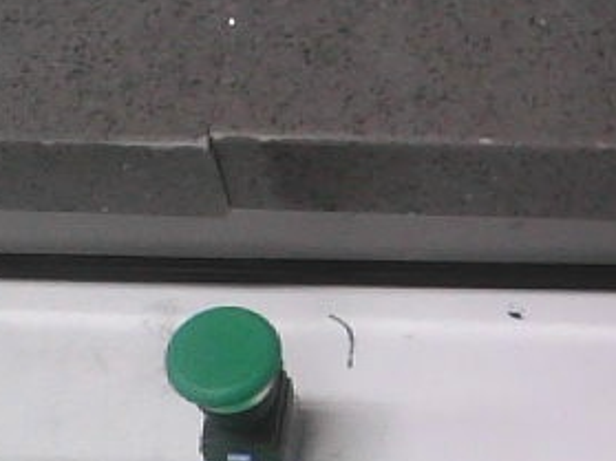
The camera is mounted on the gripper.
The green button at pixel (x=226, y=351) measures 37 mm across.
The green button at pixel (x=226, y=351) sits 354 mm from the camera.
